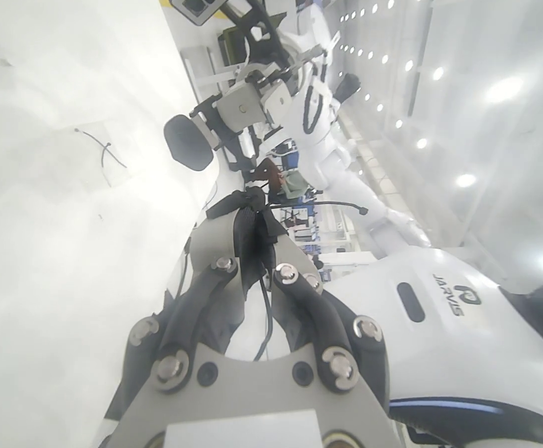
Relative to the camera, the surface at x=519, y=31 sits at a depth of 3383 millimeters.
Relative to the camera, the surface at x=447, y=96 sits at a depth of 4566 millimeters.
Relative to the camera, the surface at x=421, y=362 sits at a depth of 339 millimeters.
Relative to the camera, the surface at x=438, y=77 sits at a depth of 4658 millimeters.
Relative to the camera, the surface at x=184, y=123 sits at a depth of 208 millimeters.
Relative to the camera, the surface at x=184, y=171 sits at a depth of 593 millimeters.
